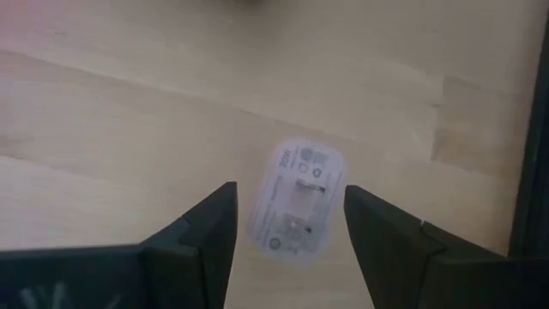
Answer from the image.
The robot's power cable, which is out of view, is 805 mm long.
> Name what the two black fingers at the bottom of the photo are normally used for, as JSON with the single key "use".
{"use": "gripping objects"}
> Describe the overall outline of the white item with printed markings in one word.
Rectangular
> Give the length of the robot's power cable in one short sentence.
The robot's power cable is 805 mm long.
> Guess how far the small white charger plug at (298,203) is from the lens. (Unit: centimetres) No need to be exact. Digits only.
13
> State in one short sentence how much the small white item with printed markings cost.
I can't tell from the photo how much the white item cost.
